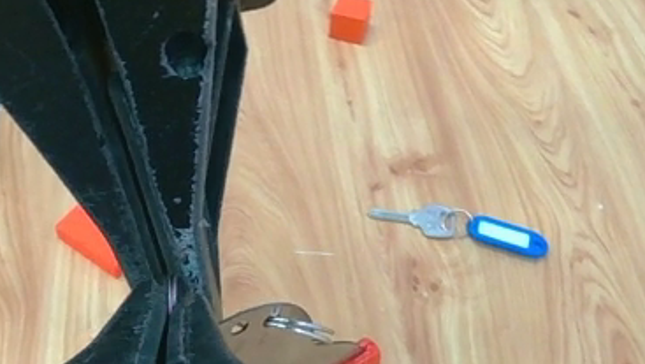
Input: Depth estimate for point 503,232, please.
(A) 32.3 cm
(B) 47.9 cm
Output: B
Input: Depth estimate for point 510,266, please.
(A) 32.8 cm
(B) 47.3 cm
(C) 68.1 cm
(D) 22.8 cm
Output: B
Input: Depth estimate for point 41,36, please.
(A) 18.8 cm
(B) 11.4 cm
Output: B
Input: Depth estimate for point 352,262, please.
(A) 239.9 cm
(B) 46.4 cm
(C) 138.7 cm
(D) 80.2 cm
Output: B
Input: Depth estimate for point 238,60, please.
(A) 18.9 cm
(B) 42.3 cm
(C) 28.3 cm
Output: A
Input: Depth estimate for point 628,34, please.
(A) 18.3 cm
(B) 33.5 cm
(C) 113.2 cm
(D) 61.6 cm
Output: D
